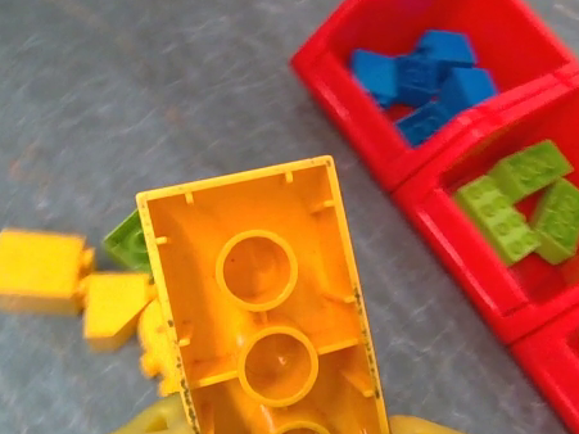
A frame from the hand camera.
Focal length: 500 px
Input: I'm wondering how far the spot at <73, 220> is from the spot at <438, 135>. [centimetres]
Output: 22 centimetres
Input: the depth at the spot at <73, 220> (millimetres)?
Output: 294 millimetres
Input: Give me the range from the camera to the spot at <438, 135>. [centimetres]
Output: 31 centimetres
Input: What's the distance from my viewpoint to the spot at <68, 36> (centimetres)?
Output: 36 centimetres
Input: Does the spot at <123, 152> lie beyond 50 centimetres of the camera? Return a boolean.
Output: False
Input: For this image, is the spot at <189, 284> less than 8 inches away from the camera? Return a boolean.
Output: True
